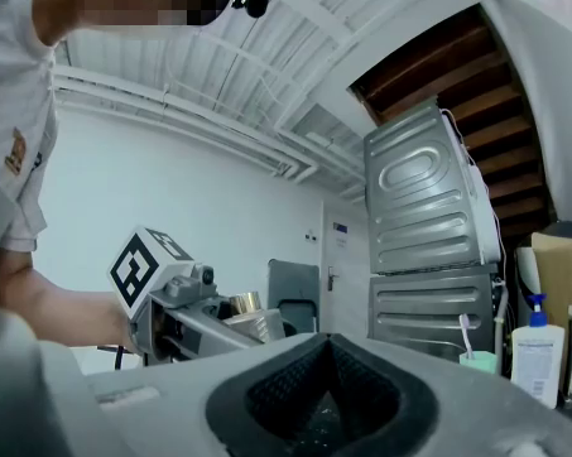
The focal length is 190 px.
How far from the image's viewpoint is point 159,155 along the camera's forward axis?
185.7 cm

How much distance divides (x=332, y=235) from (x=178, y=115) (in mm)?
2412

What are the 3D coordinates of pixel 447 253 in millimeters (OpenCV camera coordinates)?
(565, 87, 518)

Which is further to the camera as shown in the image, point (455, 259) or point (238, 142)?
point (238, 142)

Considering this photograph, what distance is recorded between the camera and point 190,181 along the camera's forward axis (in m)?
1.959

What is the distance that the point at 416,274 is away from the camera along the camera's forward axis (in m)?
0.607

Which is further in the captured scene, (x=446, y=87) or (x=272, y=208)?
(x=272, y=208)

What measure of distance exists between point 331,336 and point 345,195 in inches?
122.49

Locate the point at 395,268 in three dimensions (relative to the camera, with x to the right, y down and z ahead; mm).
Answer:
(449, 167, 690)

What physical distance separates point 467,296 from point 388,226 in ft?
1.442

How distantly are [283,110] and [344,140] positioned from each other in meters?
0.854

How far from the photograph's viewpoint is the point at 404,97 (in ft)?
4.212

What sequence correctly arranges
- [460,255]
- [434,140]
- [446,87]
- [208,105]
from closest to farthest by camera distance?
[460,255], [434,140], [446,87], [208,105]

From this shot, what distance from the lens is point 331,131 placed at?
2114 mm

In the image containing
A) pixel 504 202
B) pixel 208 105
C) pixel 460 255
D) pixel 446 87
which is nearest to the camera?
pixel 460 255

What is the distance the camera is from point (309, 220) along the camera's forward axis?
2.620m

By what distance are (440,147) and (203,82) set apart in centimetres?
217.4

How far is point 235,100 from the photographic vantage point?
188.1 centimetres

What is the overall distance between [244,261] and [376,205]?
1.539m

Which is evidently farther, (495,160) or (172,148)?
(172,148)

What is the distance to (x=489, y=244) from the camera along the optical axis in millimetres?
416

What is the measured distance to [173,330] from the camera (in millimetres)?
151

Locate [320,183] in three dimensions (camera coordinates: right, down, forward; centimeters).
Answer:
(51.4, -70.2, 289.4)
